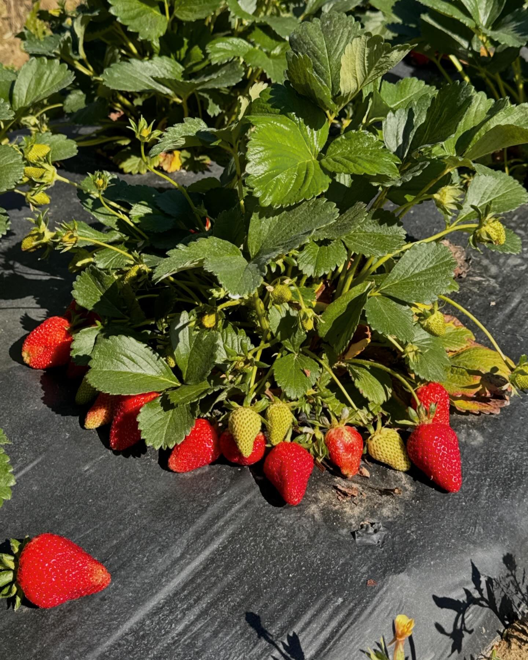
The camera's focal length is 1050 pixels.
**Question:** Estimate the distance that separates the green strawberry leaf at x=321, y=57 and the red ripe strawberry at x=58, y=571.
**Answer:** 32.6 cm

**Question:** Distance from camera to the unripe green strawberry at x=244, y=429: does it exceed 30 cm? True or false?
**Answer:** true

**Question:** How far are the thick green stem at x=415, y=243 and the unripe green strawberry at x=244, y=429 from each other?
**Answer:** 15.3 cm

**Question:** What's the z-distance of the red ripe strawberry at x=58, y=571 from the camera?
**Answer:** 56.5 cm

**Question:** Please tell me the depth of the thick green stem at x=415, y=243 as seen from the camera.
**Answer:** 63.6 cm

